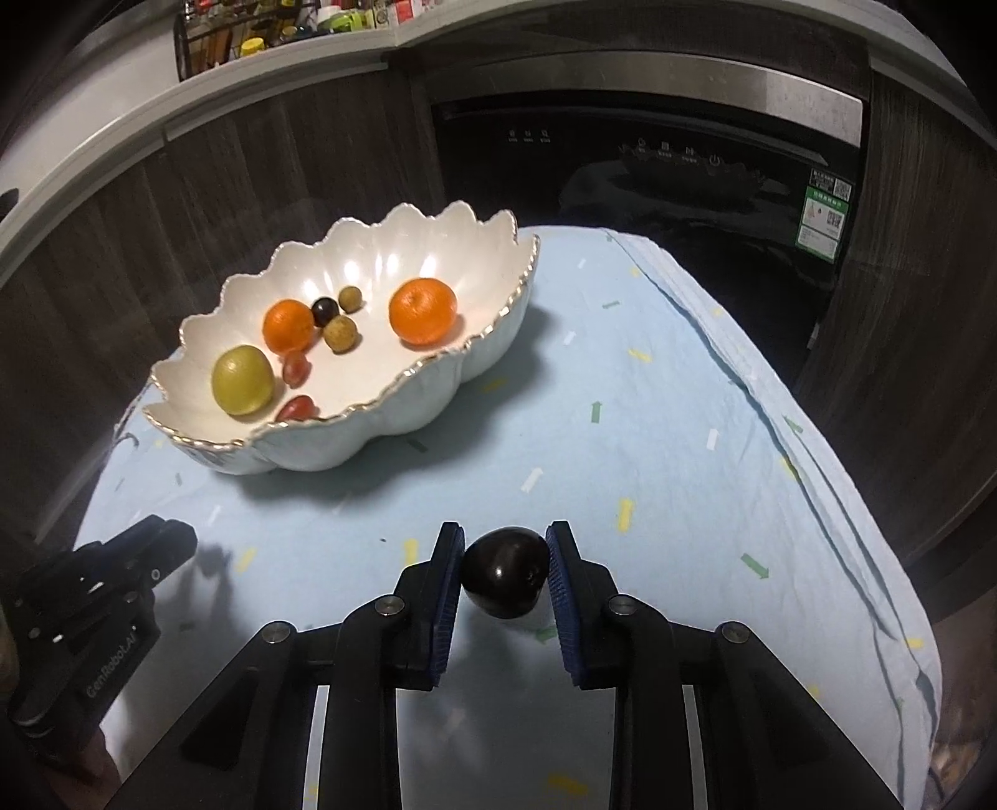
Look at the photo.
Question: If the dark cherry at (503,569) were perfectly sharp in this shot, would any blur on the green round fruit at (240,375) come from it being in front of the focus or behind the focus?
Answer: behind the focus

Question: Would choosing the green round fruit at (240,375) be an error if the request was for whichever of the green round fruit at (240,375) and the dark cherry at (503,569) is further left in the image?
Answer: no

